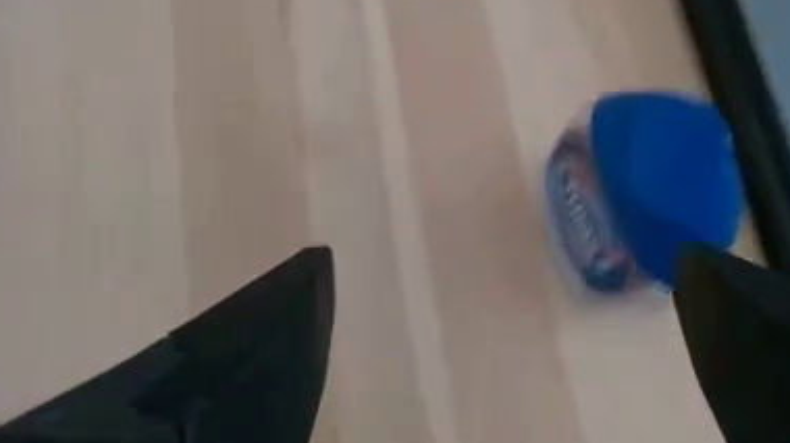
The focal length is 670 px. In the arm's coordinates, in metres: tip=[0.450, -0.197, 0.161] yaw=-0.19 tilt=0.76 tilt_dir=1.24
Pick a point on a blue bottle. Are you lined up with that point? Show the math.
Blue bottle: pixel (651, 188)
Where the gripper would land if lowered straight down: (420, 375)
Gap right in the picture ≈ 0.065 m
Gap up in the picture ≈ 0.051 m
Picture right, in the arm's axes = (cos(yaw), sin(yaw)) = (cos(-0.19), sin(-0.19)) = (0.982, -0.189)
Picture up, in the arm's axes = (-sin(yaw), cos(yaw)) = (0.189, 0.982)
Move = gap right × picture right + gap up × picture up = 0.065 × (0.982, -0.189) + 0.051 × (0.189, 0.982) = (0.073, 0.038) m
New position = tip + move = (0.450, -0.197) + (0.073, 0.038) = (0.523, -0.159) m
Distance to move = √(0.073² + 0.038²) = 0.082 m
Lined up (within 0.02 m)? 0.082 ≥ 0.02, so no
